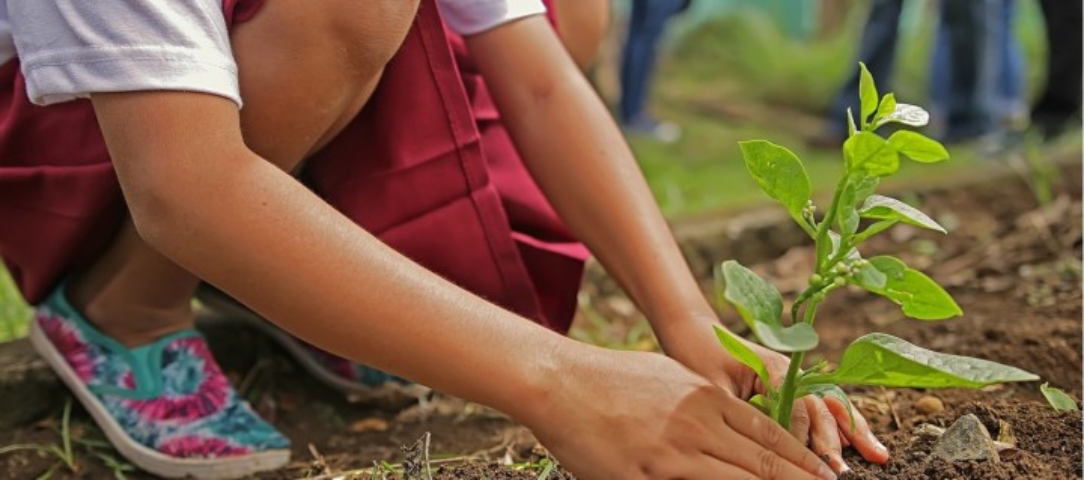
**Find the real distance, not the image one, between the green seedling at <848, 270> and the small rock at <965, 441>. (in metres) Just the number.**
0.159

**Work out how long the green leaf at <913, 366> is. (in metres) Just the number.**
0.114

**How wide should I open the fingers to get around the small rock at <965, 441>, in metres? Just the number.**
0.031

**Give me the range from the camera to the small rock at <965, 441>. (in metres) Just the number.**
1.119

